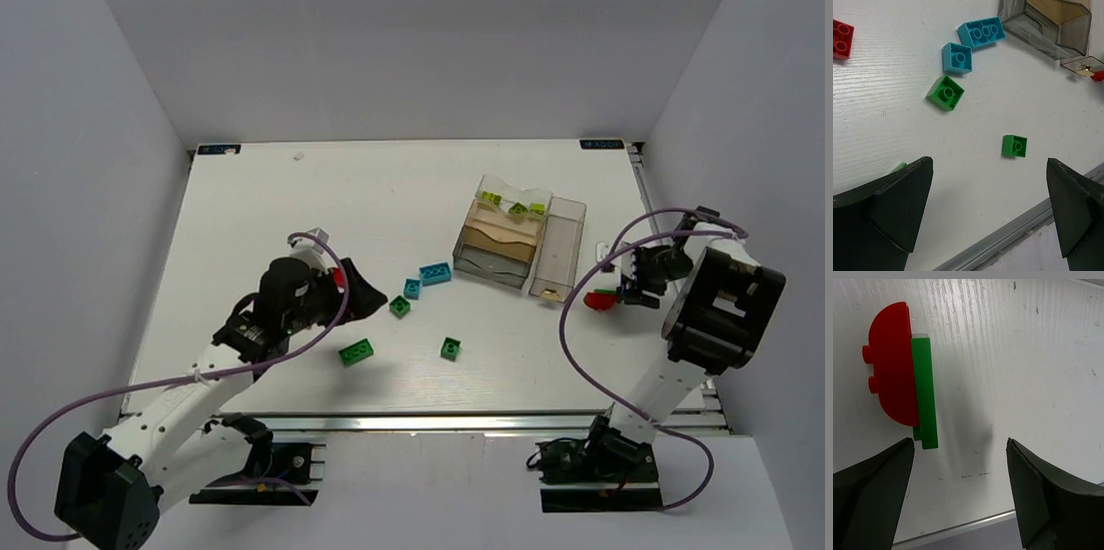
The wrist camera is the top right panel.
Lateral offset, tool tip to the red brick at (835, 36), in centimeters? 14.5 centimeters left.
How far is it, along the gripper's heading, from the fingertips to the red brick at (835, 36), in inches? 4.6 inches forward.
